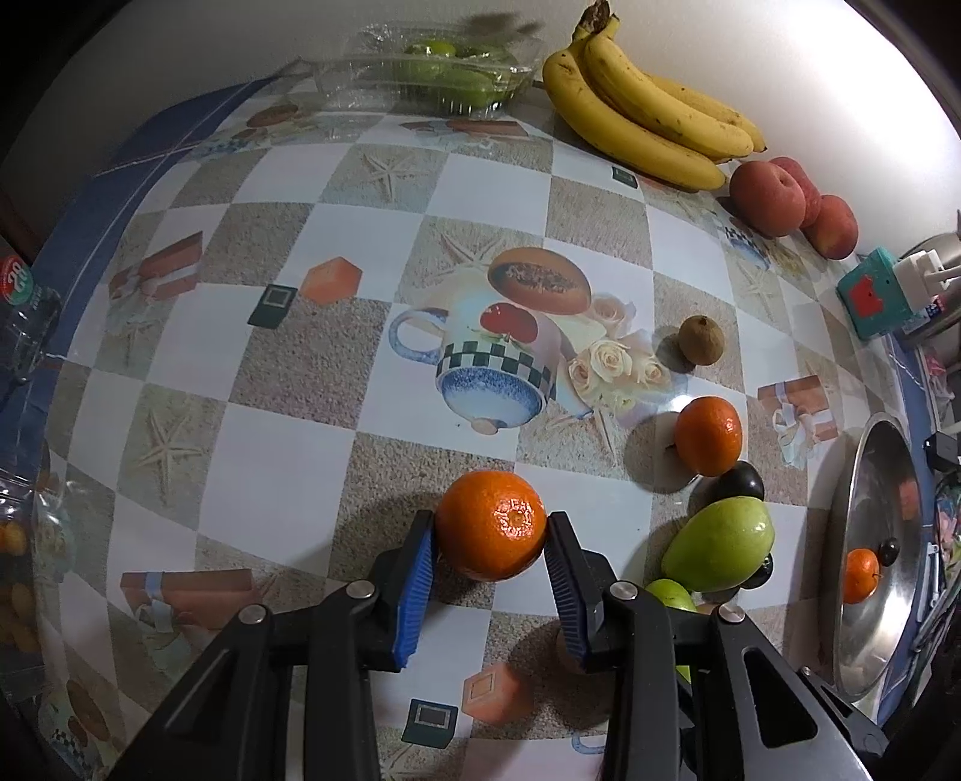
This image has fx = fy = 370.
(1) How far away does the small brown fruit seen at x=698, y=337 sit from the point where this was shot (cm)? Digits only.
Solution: 15.9
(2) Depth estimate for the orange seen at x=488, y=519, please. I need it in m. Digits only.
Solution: 0.105
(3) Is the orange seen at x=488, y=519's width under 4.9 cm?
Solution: Yes
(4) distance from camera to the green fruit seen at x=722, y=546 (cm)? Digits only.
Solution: 11.9
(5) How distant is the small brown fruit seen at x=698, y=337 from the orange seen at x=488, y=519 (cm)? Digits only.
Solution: 13.8
